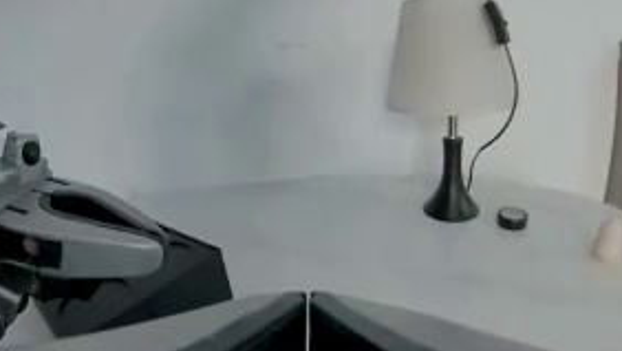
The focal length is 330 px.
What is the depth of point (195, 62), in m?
0.730
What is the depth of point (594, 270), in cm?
34.2
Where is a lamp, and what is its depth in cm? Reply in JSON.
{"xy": [446, 67], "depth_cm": 42.2}
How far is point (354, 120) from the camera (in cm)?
77.2
